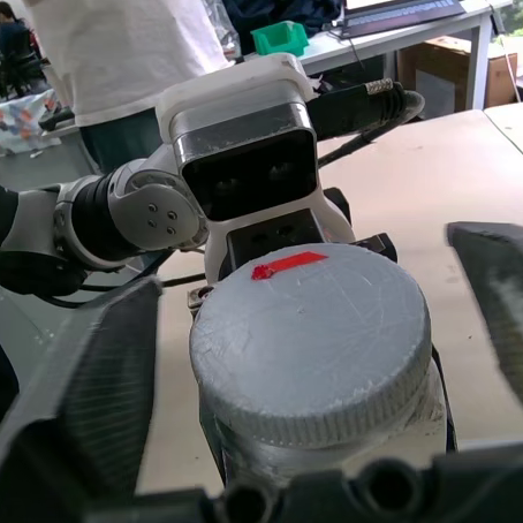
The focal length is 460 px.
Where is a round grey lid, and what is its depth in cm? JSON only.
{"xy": [310, 355], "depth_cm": 8.1}
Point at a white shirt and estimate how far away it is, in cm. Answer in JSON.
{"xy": [126, 33], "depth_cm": 91.7}
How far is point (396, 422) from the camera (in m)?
0.078
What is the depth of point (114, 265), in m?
0.314
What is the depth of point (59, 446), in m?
0.065
